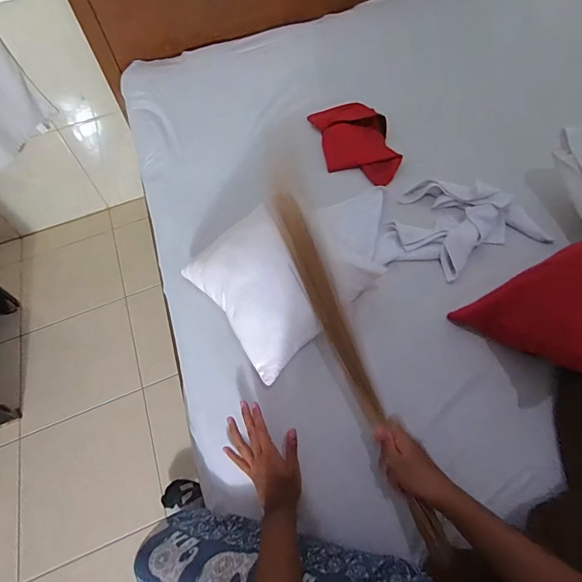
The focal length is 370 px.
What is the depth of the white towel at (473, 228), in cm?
75.6
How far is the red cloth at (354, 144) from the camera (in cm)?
94.5
